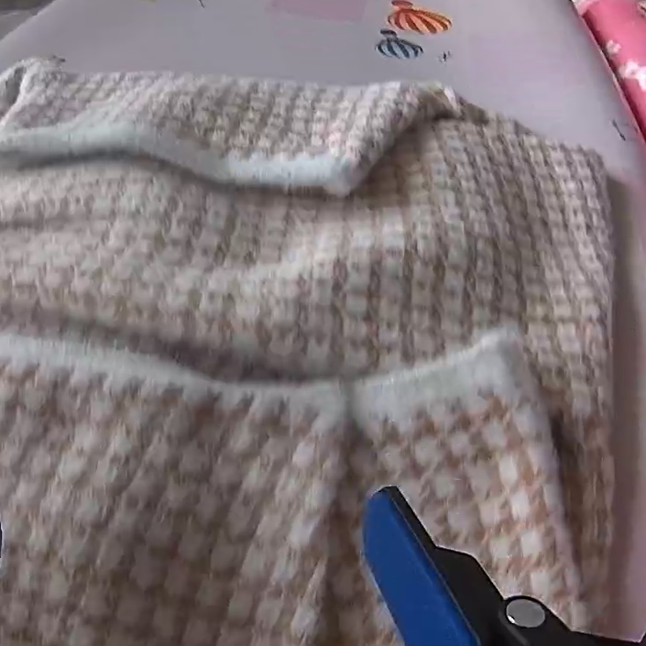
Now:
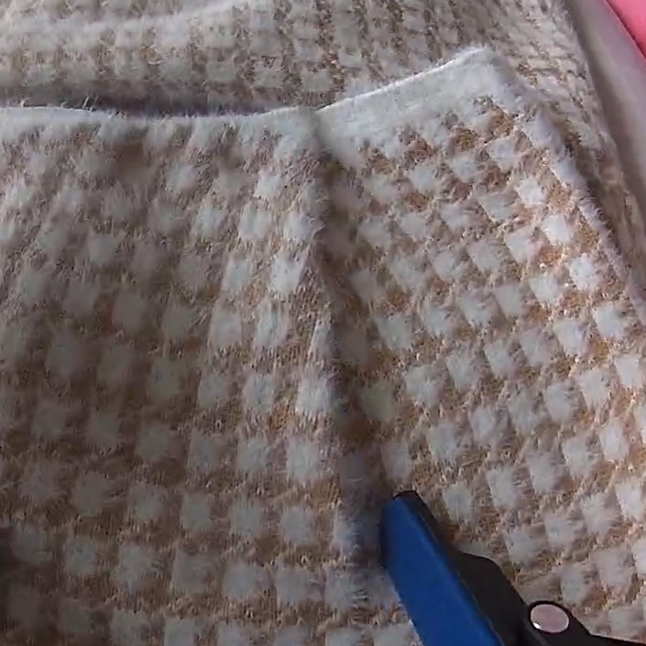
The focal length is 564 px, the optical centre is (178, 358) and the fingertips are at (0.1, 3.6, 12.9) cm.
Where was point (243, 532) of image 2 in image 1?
out of view
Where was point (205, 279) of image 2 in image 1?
[246, 525]
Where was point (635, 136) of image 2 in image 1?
[643, 371]
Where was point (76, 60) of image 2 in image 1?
[167, 319]
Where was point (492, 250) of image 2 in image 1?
[467, 515]
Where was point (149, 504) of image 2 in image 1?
out of view
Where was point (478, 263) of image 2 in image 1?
[453, 525]
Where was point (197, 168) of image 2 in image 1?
[253, 434]
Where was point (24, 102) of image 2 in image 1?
[126, 345]
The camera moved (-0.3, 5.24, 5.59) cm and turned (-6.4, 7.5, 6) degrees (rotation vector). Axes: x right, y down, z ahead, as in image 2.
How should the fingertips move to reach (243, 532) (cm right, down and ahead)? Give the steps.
In image 1: out of view, so can't triangulate
Estimated depth ≈ 11.2 cm
Right of the camera = (x - centre x) × depth / focal length = (243 - 178) × 11.2 / 564 = 1.3 cm
Down from the camera = (y - centre y) × depth / focal length = (532 - 358) × 11.2 / 564 = 3.5 cm
From the fingertips = (right, down, depth) - fingertips = (1.3, 3.5, 11.2) - (0.1, 3.6, 12.9) = (1.2, -0.1, -1.7) cm
Is that point where the fingertips would close? yes
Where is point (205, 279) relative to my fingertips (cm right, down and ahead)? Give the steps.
In image 1: (246, 525)
Lens distortion: small
Corrected for the turn = (246, 525) rotated by (6.4, -7.5, -6) degrees = (184, 453)
Disparity in y = 453 - 279 = 174 px
Pixels from centre = 453 - 358 = 95 px
Depth = (focal length × move down - pixels from centre × move ahead) / disparity = (564 × 5.24 - 95 × 5.59) / 174 = (2955.36 - 531.05) / 174 = 2424.31 / 174 = 13.9 cm
Right of the camera = (x - centre x) × depth / focal length = (205 - 178) × 13.9 / 564 = 0.7 cm
Down from the camera = (y - centre y) × depth / focal length = (279 - 358) × 13.9 / 564 = -1.9 cm
From the fingertips = (right, down, depth) - fingertips = (0.7, -1.9, 13.9) - (0.1, 3.6, 12.9) = (0.6, -5.5, 1.0) cm
Is that point where the fingertips would close? no
